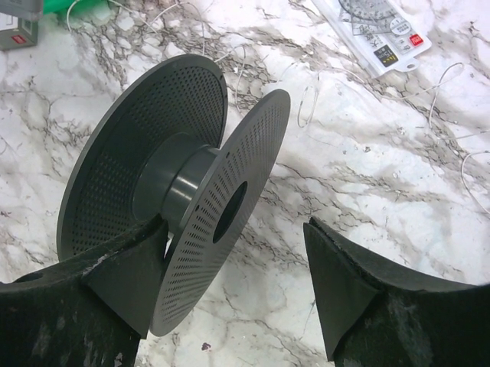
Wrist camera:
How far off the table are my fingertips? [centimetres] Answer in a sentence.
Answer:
The fingertips are 18.7 cm off the table.
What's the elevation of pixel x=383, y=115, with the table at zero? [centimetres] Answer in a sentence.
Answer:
Measured up from the table, pixel x=383, y=115 is at 0.0 cm.
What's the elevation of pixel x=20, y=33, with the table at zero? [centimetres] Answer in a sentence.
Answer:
Relative to the table, the height of pixel x=20, y=33 is 2.4 cm.
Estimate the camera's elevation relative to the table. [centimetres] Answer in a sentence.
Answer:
The camera is 33.5 cm above the table.
